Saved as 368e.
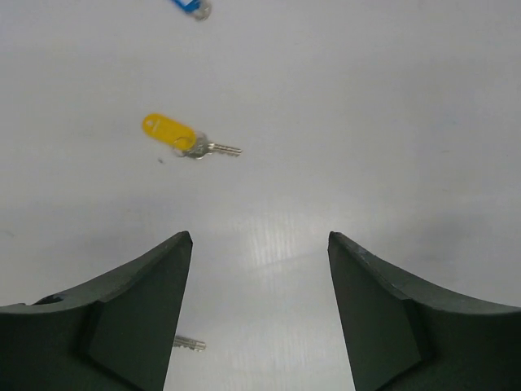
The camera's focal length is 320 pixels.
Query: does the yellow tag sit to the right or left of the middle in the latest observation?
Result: left
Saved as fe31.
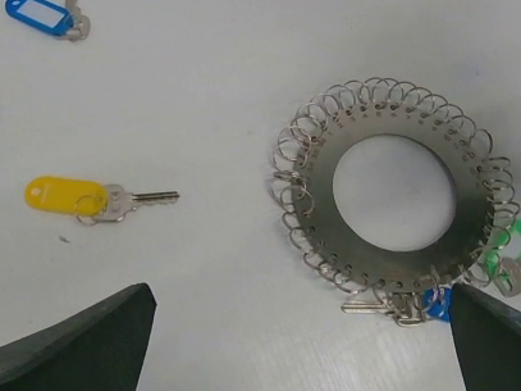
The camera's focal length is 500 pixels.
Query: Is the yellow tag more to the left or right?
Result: left
